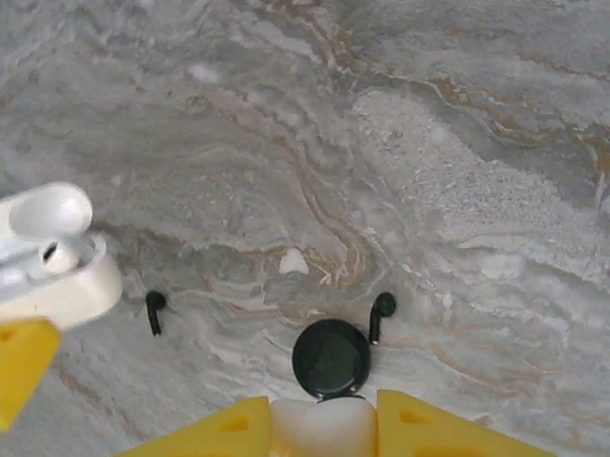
Q1. Give the depth of the surface at (90, 364) relative to the camera.
A1. around 37.9 cm

Q2. Compare the depth of the surface at (489, 264) and the surface at (247, 65). Which is farther?
A2. the surface at (247, 65)

Q3. Along the viewing direction, how far away is the surface at (544, 95)?
A3. around 29.4 cm

Q4. Could you check if the surface at (608, 391) is closer to the camera than 60 cm? Return a boolean.
A4. true

Q5. i need the depth for the surface at (178, 437)
A5. around 7.5 cm

